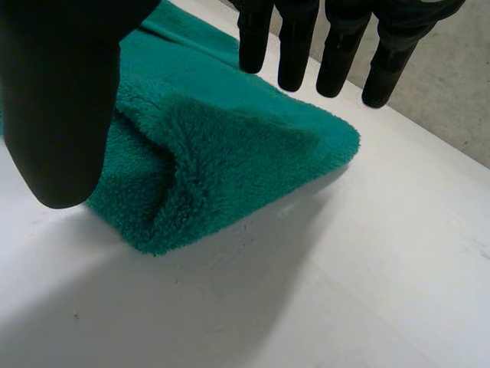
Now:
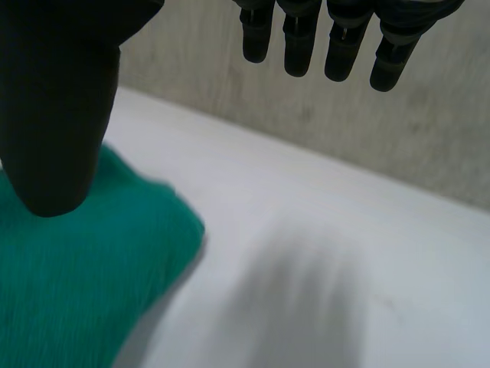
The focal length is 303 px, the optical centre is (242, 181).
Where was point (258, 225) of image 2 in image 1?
[366, 157]
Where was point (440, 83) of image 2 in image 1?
out of view
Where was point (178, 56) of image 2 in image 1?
out of view
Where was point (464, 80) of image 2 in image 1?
out of view
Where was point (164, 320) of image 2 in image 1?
[313, 218]
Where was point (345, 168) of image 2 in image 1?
[421, 130]
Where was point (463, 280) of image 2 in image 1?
out of view
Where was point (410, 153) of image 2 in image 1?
out of view
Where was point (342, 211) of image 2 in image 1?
[433, 169]
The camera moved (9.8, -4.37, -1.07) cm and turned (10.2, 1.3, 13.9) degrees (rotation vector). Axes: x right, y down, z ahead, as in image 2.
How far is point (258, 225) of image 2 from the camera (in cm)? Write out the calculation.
Same point in image 1: (366, 157)
Lens distortion: small
Corrected for the turn = (366, 157) rotated by (-10.2, -1.3, -13.9) degrees = (355, 183)
Shift in x = 355 - 258 = 97 px
Pixels from centre = 355 - 242 = 113 px
Depth = (focal length * move right - pixels from centre * move ahead) / shift = (303 * 9.8 - 113 * (-1.07)) / 97 = (2969.4 - (-120.91)) / 97 = 3090.31 / 97 = 31.9 cm
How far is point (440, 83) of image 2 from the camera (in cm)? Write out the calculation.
Same point in image 1: out of view, so can't triangulate
Depth by eye: about 50.9 cm
